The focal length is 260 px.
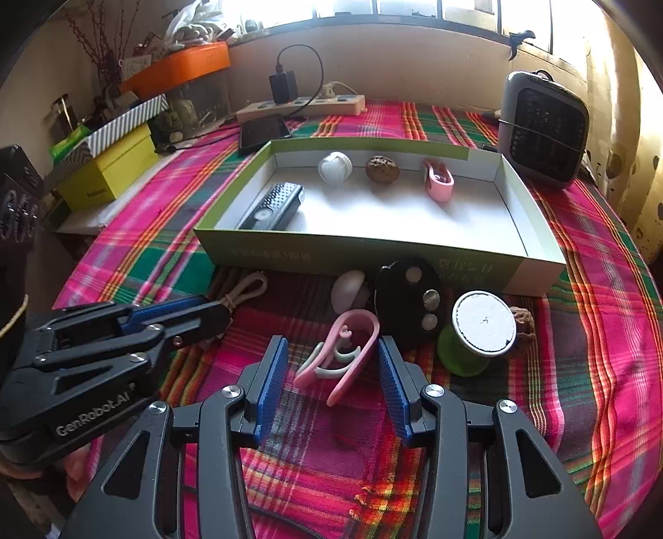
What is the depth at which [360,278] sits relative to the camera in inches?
5.14

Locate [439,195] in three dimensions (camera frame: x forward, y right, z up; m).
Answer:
(0.194, 0.093, 0.071)

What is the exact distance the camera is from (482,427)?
0.061 m

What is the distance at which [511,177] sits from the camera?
0.172 m

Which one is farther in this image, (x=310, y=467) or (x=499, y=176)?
(x=499, y=176)

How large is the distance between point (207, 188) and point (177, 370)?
214 mm

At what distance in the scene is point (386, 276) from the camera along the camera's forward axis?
12.2 cm

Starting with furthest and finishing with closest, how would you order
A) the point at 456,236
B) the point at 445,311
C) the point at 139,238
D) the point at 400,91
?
the point at 400,91, the point at 139,238, the point at 456,236, the point at 445,311

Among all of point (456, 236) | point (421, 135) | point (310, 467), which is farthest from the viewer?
point (421, 135)

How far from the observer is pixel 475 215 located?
18.5 cm

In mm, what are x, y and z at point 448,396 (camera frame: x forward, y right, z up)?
(73, 40, -40)

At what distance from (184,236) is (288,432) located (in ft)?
0.632

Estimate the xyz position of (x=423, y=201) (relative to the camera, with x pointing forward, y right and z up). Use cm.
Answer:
(20.0, 8.0, 6.5)

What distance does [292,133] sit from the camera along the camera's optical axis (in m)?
0.335

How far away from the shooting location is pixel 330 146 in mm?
230

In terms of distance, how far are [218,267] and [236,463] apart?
0.151m

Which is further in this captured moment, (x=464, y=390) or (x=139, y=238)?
(x=139, y=238)

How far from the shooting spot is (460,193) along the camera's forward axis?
204mm

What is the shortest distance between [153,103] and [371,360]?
1.829 ft

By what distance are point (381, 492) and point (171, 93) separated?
0.678 meters

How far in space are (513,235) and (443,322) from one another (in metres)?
0.114

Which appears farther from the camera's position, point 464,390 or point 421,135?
point 421,135

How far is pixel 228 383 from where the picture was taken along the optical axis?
0.403 feet
